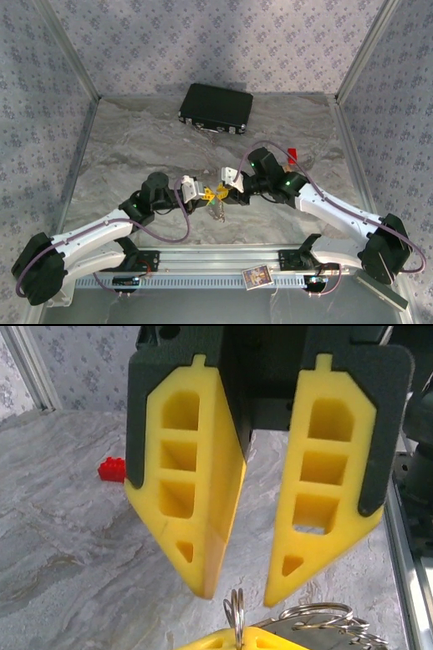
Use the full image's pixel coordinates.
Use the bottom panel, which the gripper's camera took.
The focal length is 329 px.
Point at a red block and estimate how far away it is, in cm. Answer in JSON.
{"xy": [112, 469], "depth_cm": 46.8}
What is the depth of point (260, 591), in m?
0.318
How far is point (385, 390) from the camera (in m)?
0.077
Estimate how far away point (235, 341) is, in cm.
10.1
